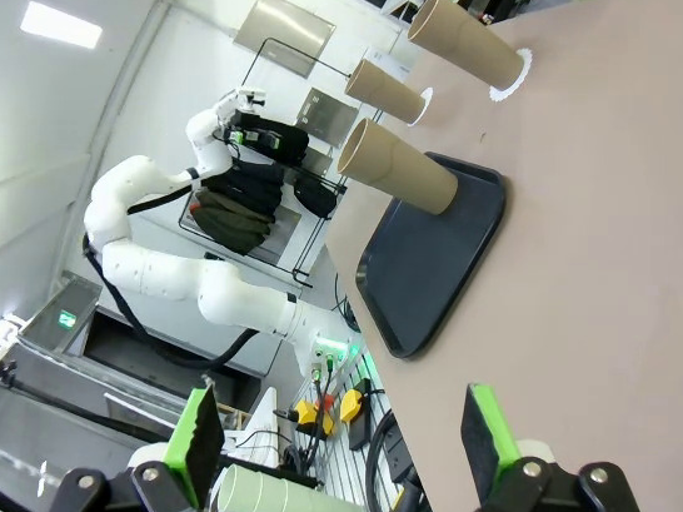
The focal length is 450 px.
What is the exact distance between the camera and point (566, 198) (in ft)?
1.33

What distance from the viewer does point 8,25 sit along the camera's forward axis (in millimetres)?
1799

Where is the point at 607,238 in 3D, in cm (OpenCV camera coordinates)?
(22.4, -1.6, 33.7)

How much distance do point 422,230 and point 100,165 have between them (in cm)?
421.8

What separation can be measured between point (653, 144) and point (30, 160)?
3582 millimetres

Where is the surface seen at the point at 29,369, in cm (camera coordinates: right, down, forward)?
(-256.2, 92.0, 301.3)

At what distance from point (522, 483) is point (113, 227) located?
3.311 ft

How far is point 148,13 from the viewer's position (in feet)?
11.18

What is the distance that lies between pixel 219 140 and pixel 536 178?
923 millimetres

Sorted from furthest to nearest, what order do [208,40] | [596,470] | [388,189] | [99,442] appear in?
[208,40] → [99,442] → [388,189] → [596,470]

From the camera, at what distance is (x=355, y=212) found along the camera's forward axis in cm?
104.7

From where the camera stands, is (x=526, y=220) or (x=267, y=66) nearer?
(x=526, y=220)

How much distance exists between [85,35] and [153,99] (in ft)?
4.00

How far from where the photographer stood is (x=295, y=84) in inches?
160.32

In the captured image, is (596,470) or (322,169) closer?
(596,470)

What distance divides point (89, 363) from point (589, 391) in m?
4.29

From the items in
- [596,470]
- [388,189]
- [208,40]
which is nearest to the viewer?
[596,470]

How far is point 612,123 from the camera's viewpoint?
0.37 m

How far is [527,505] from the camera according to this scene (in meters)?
0.08

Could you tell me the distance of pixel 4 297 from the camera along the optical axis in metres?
3.07

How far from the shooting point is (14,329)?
3.17 m

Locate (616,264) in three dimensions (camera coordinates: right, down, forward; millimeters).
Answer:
(220, 5, 317)
